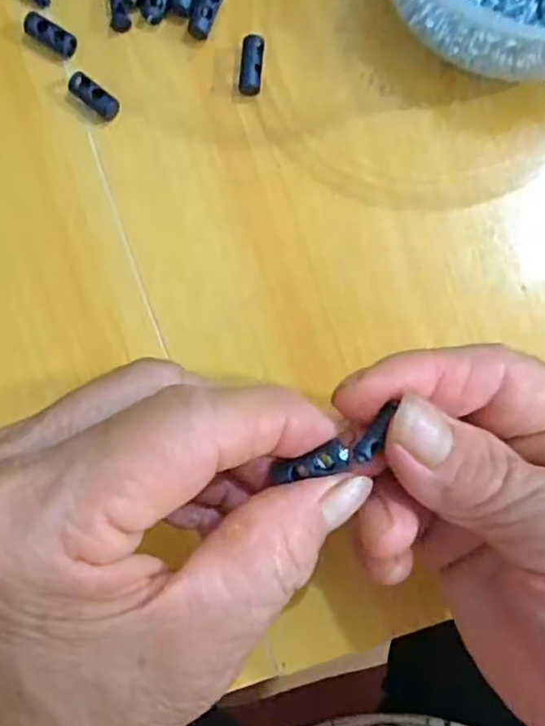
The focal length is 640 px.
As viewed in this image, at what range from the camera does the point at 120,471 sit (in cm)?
11.8

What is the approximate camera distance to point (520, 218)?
0.241 meters

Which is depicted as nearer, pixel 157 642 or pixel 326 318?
pixel 157 642

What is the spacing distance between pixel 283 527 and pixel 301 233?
128 mm

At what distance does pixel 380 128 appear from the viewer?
24.3cm

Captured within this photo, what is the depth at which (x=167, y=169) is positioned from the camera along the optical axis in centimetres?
24.0

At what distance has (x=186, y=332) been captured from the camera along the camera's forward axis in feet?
0.765

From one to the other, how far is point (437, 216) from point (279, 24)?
91mm

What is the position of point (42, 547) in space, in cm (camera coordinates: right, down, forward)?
(-4.1, 3.3, 10.9)

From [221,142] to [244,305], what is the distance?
60 mm

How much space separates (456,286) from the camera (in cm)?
23.7

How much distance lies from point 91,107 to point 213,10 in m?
0.056

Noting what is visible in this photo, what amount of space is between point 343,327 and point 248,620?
0.126m

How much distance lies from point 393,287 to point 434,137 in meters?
0.056

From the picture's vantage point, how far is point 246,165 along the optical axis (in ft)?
0.793

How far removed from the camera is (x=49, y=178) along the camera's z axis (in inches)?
9.43

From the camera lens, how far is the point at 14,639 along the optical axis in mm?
111

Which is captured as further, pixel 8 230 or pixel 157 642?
pixel 8 230

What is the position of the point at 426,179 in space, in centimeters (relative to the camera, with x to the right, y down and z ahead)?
(5.5, -6.5, 24.0)

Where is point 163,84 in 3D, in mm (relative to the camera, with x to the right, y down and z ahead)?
(-40, -100, 244)
